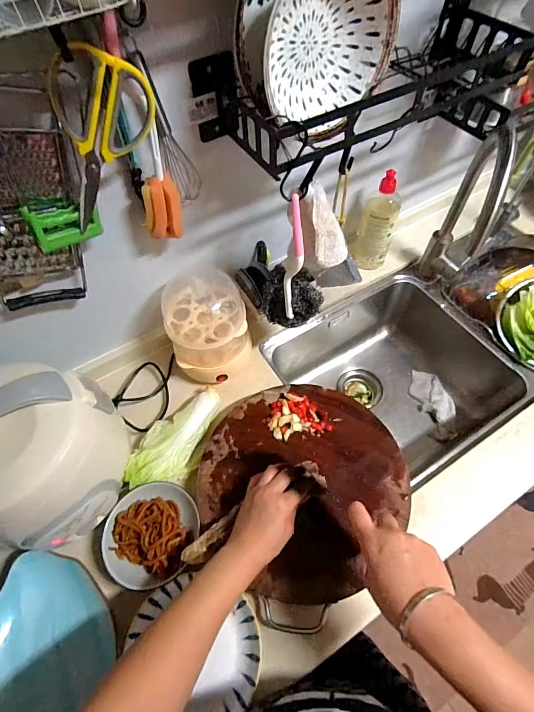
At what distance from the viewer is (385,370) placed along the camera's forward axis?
0.932 metres

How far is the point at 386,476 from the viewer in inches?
21.86

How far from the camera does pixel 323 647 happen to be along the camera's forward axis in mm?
481

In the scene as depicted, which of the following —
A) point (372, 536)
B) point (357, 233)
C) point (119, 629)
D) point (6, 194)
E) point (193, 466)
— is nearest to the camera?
point (372, 536)

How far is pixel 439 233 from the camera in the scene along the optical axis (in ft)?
2.477

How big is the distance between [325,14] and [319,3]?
1.4cm

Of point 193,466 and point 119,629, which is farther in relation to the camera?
point 193,466

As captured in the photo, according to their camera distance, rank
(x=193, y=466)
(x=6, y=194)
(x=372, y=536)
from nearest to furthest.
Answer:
(x=372, y=536)
(x=6, y=194)
(x=193, y=466)

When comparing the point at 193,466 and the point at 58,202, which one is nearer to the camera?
the point at 58,202

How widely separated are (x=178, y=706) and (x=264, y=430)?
0.341m

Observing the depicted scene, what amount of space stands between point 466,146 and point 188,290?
0.728 m

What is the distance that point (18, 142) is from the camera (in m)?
0.391

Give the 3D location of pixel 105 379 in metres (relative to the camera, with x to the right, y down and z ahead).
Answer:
(-0.303, 0.043, 0.673)

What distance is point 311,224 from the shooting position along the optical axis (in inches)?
19.30

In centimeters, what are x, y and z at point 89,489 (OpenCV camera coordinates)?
(-23.3, 17.6, 47.3)

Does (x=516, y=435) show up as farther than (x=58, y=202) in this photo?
Yes

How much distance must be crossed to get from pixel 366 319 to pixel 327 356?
139 millimetres

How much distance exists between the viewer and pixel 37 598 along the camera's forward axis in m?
0.501

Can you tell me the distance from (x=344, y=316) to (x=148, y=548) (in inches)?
23.89

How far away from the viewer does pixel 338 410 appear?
60.6 cm

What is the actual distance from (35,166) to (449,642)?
25.04 inches

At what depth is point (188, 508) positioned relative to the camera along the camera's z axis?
1.768 ft

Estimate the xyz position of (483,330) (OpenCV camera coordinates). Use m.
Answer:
(0.464, -0.053, 0.769)
